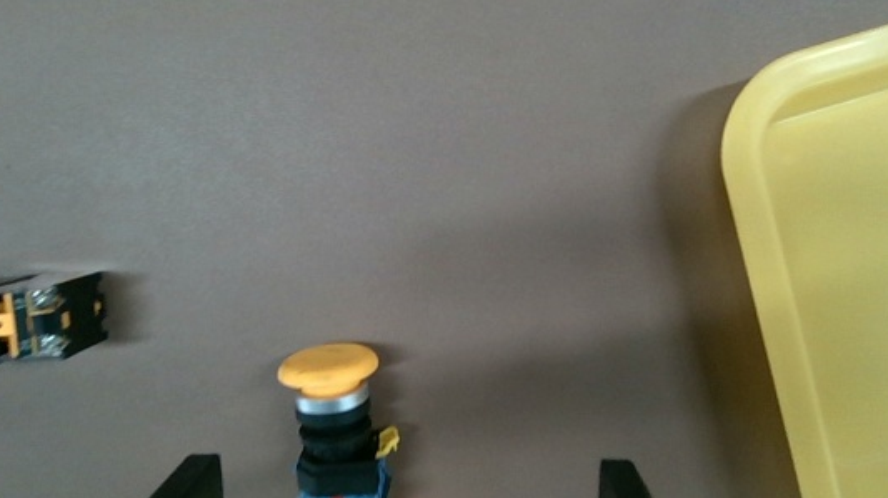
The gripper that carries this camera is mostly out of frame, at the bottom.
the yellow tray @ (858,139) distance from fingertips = 223 millimeters
